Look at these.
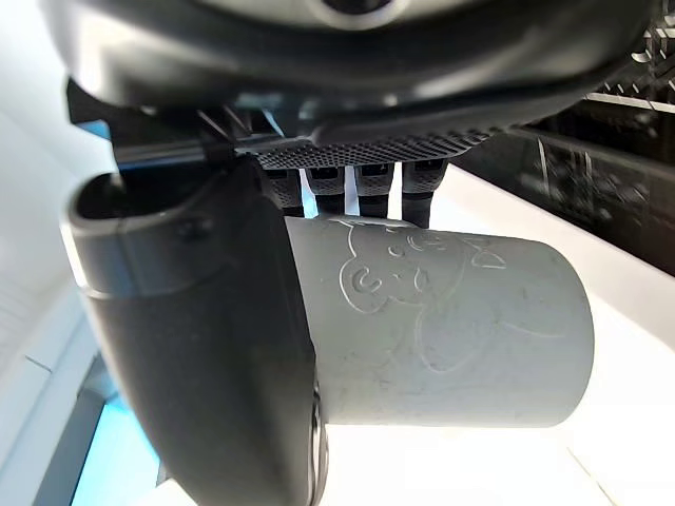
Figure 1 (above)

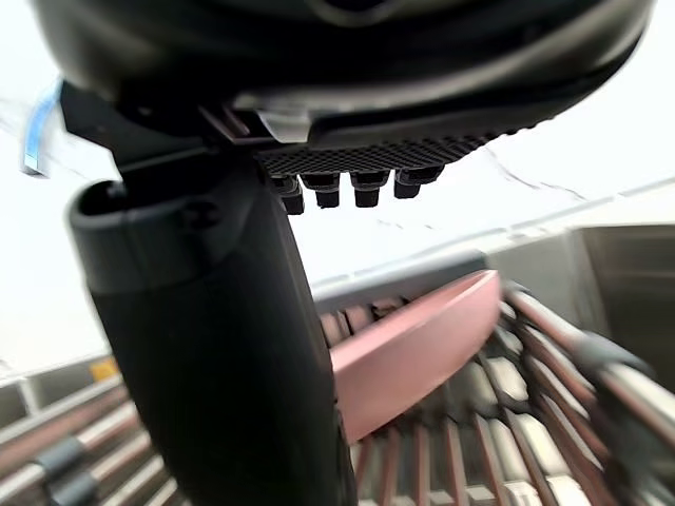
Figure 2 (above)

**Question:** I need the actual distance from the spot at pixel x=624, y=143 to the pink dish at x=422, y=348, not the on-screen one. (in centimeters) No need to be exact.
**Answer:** 42 cm

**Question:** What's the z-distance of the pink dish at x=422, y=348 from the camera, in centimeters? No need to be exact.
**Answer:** 14 cm

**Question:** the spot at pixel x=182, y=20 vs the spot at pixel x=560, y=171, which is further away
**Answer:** the spot at pixel x=560, y=171

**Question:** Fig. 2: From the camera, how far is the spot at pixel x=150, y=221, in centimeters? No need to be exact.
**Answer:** 5 cm

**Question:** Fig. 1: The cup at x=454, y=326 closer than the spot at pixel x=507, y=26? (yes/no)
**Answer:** no

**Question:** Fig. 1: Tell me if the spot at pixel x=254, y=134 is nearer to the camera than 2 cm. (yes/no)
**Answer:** no

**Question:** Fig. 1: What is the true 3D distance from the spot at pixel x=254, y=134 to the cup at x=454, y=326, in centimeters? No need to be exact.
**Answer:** 7 cm

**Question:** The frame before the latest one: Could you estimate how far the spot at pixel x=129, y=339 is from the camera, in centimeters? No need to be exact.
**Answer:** 5 cm

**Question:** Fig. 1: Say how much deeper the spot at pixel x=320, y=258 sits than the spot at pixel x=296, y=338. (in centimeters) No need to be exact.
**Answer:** 3 cm

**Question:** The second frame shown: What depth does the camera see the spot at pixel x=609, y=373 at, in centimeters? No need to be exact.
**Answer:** 9 cm

